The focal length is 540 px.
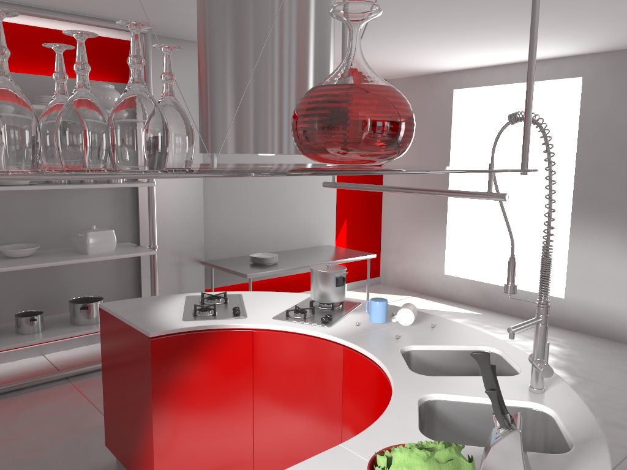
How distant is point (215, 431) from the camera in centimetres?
254

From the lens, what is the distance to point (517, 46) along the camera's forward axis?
4676mm

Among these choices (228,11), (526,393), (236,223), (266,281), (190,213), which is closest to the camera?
(526,393)

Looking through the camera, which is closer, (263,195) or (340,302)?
(340,302)

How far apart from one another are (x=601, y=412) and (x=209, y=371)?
2660 mm

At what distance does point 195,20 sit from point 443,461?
364 centimetres

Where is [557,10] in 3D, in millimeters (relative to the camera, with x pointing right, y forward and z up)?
(1584, 3524, 1456)

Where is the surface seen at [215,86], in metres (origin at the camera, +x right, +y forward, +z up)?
(-0.43, 2.36, 0.65)

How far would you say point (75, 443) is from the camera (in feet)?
10.2

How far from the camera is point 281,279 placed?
6.04 m

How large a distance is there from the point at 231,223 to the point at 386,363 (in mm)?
3359

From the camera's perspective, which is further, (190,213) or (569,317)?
(569,317)

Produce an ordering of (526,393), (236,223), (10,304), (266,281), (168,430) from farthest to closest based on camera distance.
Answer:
(266,281), (236,223), (10,304), (168,430), (526,393)

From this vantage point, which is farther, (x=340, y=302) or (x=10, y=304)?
(x=10, y=304)

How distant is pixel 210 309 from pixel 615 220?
3.97m

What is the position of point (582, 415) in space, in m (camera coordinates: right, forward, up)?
(0.81, 1.64, -0.55)

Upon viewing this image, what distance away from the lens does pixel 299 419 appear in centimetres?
249

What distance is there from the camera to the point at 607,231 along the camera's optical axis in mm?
4951

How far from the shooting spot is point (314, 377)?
7.93ft

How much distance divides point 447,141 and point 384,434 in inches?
201

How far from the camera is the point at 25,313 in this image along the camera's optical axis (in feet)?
12.6

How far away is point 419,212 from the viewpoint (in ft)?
21.5

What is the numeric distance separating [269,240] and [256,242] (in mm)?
159
